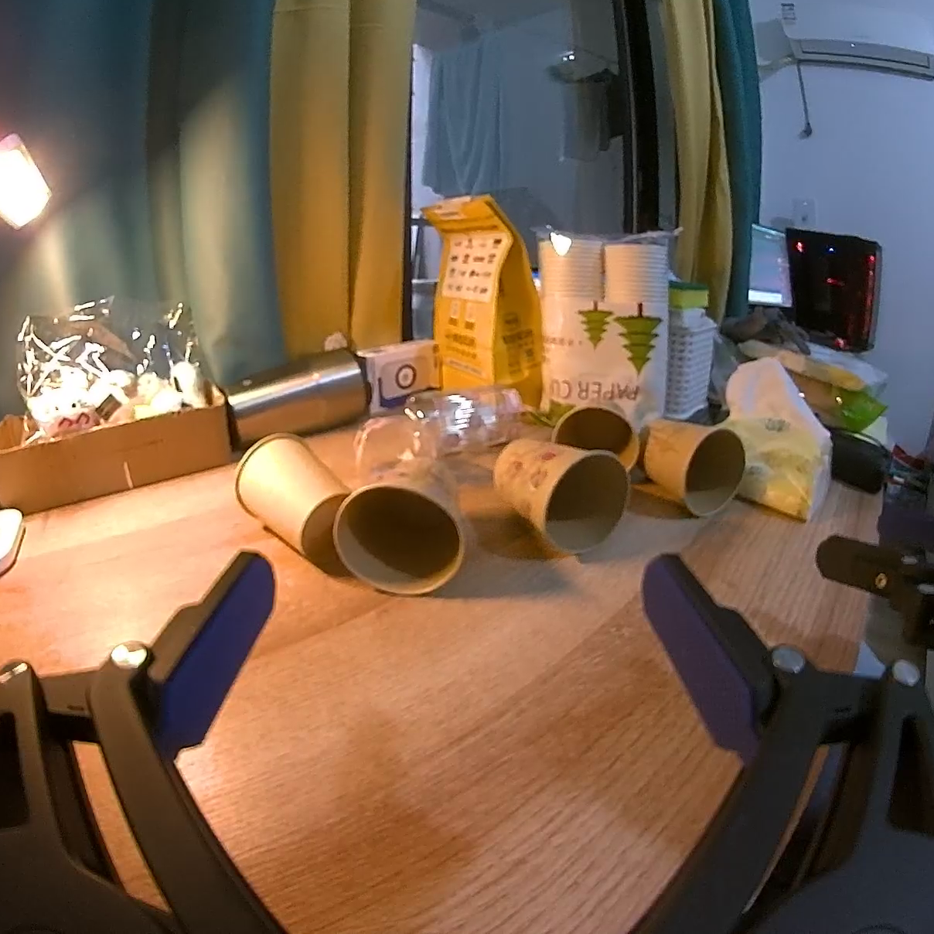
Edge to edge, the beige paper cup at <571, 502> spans 90 millimetres.
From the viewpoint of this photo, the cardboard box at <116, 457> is 360 millimetres away.
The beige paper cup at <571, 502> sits 331 millimetres from the camera.
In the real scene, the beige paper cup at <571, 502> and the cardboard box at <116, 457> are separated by 398 millimetres, point to point.
